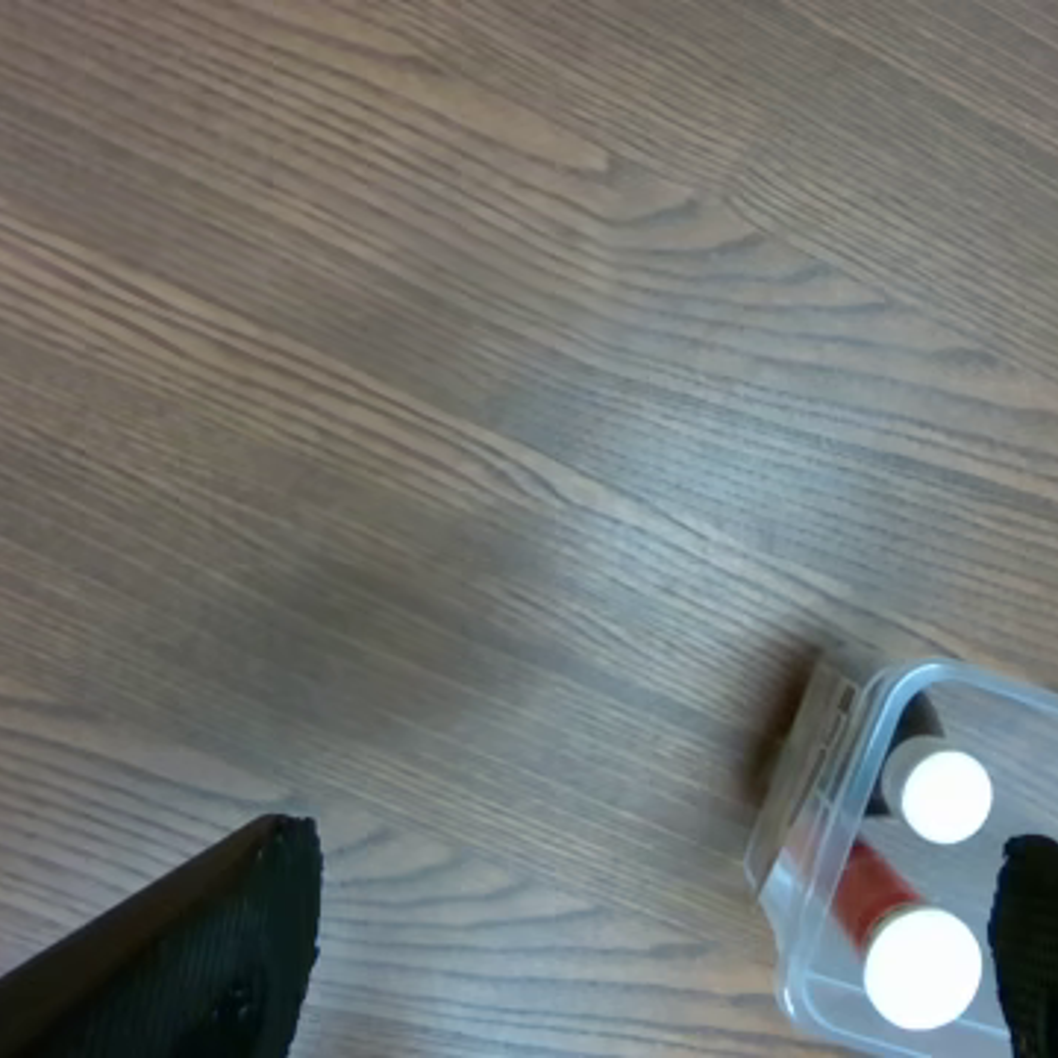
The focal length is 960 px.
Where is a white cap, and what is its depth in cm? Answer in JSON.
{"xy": [947, 794], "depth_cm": 29.7}
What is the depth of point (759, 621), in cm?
40.4
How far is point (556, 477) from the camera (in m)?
0.39
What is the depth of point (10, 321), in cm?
35.2
